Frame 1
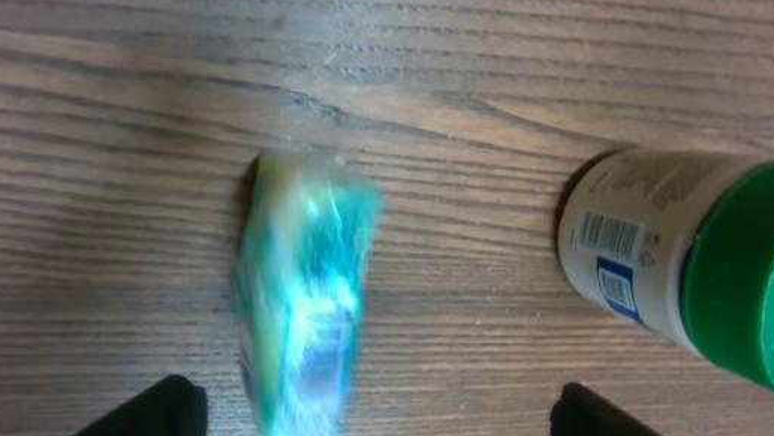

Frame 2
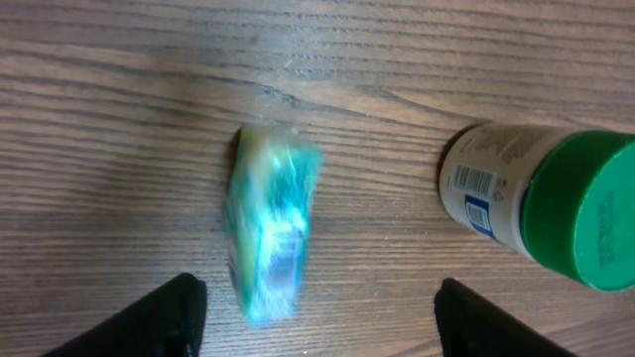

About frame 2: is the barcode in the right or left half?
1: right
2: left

1

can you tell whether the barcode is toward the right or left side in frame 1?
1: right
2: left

1

